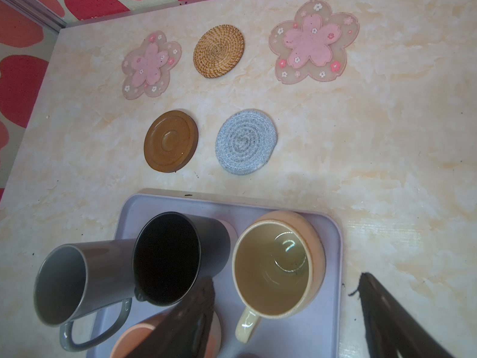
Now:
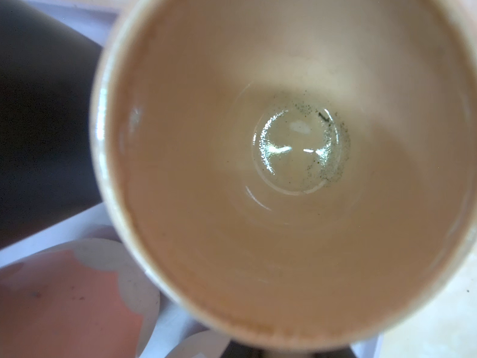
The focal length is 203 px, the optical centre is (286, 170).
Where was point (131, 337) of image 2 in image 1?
[211, 348]
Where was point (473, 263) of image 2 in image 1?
hidden
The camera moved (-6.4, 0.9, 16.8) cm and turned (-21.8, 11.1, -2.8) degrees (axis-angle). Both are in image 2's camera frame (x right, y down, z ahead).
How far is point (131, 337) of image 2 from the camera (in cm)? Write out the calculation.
In image 1: (211, 348)
Lens distortion: small, but non-square pixels can throw off triangulation
Estimated depth ≈ 11.2 cm
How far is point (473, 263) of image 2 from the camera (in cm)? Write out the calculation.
In image 1: hidden, so can't triangulate
Estimated depth ≈ 13.8 cm
